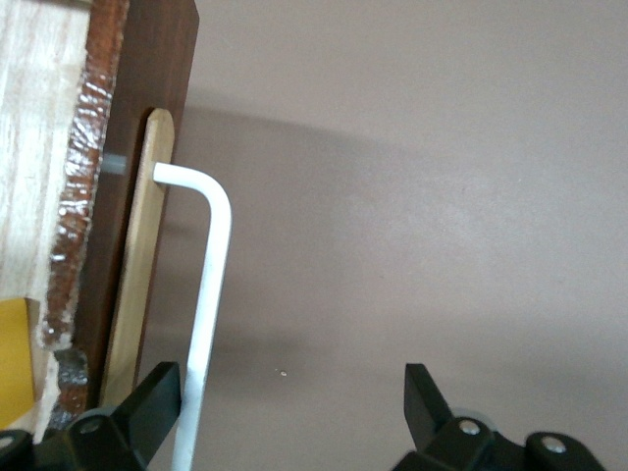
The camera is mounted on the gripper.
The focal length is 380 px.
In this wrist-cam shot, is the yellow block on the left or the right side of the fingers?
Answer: left
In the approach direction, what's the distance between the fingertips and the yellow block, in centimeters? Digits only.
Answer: 0.9
